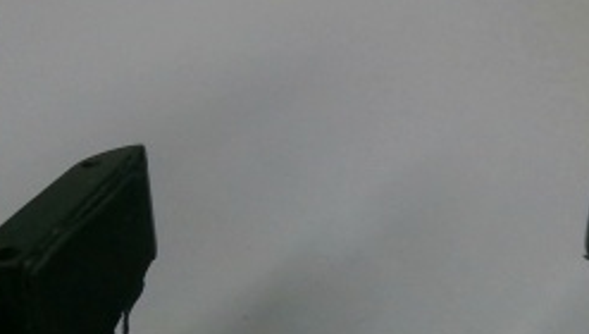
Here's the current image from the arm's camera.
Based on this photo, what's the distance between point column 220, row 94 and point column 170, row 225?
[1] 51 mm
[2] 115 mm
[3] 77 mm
1
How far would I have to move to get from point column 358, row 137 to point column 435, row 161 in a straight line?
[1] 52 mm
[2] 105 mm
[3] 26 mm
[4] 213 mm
3
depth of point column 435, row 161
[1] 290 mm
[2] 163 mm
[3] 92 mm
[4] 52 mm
2
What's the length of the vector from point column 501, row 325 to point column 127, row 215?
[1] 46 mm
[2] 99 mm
2
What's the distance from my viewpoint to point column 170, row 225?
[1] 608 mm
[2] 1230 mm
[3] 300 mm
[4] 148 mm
4
